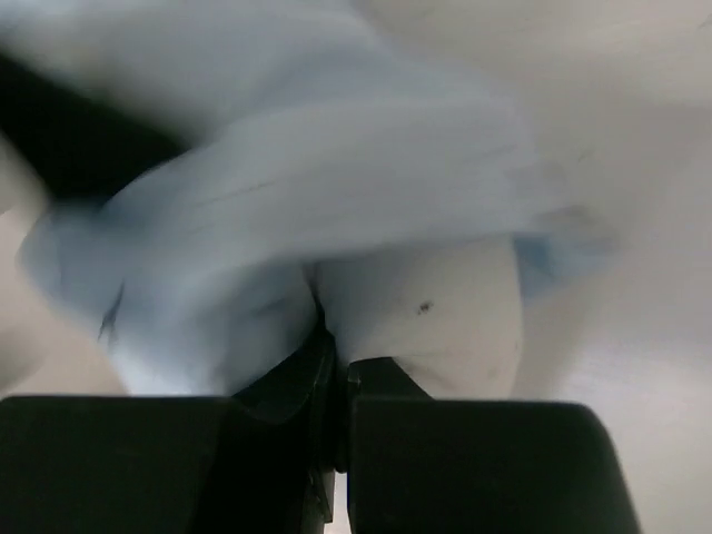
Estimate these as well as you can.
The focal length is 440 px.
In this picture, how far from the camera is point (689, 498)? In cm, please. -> 24.3 cm from the camera.
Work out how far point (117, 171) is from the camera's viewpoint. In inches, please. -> Its depth is about 5.3 in.
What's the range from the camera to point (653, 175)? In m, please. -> It's 0.226 m away.
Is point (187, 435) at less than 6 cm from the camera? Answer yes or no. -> Yes.
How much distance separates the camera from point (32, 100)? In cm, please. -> Maybe 12.8 cm.
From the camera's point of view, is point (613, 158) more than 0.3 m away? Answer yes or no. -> No.
